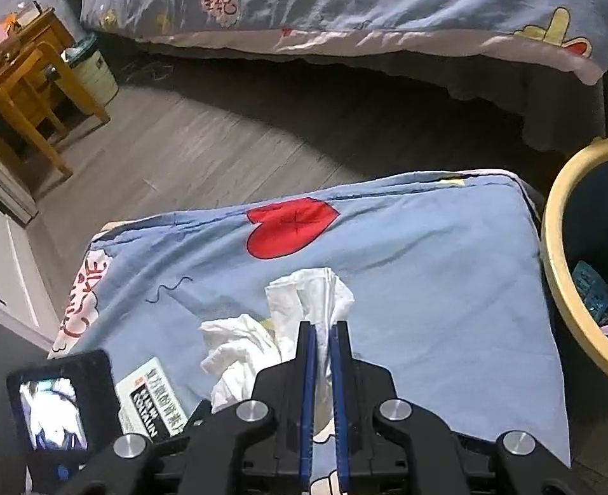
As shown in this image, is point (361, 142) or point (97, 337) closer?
point (97, 337)

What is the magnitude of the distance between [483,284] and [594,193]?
16.8 cm

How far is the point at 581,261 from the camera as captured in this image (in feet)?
1.28

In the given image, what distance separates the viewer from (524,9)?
27.7 centimetres

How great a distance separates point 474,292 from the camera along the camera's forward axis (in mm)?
286

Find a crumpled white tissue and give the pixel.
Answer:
(243, 349)

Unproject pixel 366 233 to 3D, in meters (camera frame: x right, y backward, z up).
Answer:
(0.056, -0.348, 0.013)

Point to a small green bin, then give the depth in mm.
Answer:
(92, 67), 1282 mm

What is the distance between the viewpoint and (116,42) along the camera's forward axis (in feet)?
4.93

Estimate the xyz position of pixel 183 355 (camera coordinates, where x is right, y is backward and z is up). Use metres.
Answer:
(-0.114, -0.347, -0.102)

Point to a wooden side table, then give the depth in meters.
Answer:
(28, 92), 1.214 meters

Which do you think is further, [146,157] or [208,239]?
[146,157]

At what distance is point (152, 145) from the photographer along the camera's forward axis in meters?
1.06

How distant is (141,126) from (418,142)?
88.8 cm

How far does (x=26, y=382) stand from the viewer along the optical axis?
193mm

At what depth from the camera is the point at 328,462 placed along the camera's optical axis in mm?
253

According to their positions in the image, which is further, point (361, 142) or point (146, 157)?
point (146, 157)

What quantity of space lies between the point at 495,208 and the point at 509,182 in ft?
0.14

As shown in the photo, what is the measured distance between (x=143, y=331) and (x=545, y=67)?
0.56 m

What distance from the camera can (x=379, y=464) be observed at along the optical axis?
6.7 centimetres
